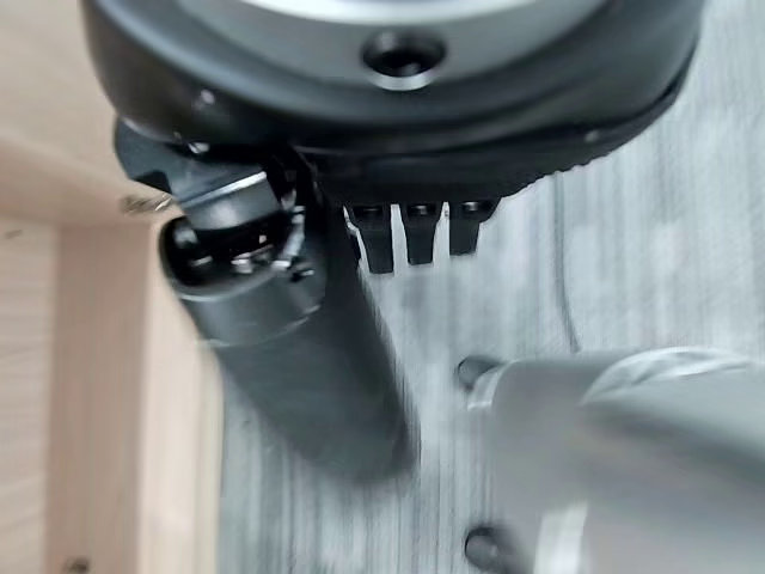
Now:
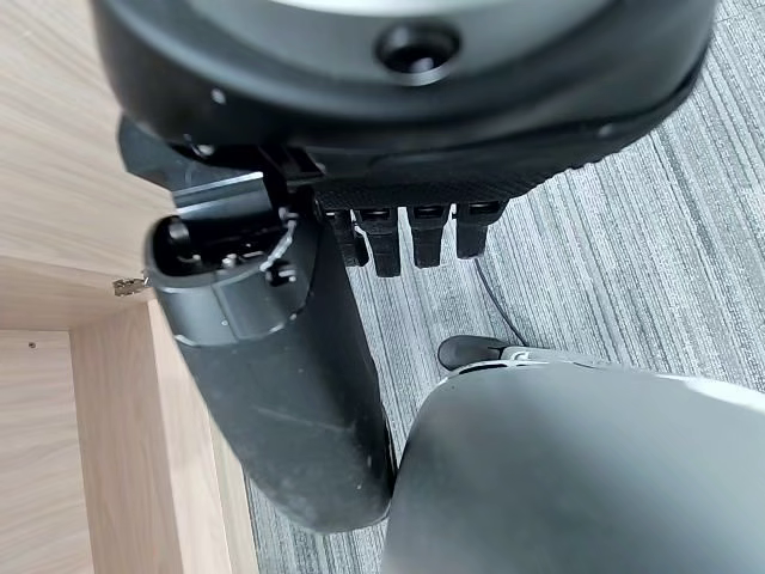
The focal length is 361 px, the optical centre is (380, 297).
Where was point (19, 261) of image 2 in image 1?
[18, 147]
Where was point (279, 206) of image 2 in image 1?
on the gripper
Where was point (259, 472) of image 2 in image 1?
moved
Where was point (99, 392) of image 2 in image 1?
[82, 302]
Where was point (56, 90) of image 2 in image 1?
out of view
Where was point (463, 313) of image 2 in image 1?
[493, 324]
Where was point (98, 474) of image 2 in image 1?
[67, 386]
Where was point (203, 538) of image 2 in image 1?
[170, 480]
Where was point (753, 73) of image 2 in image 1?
out of view
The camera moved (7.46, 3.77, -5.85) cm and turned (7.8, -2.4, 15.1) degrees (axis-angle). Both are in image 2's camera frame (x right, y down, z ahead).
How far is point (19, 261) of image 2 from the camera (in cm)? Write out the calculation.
Same point in image 1: (18, 147)
Lens distortion: small
Corrected for the turn = (18, 147) rotated by (-7.8, 2.4, -15.1) degrees = (38, 295)
Disparity in y = 295 - 261 = 34 px
Pixels from centre = 295 - 297 = -2 px
Depth = (focal length × move down - pixels from centre × move ahead) / disparity = (361 × 3.77 - (-2) × (-5.85)) / 34 = (1360.97 - 11.7) / 34 = 1349.27 / 34 = 39.7 cm
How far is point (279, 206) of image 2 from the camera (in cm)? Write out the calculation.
Same point in image 1: it moves with the camera, so can't triangulate
Depth by eye ≈ 6.1 cm
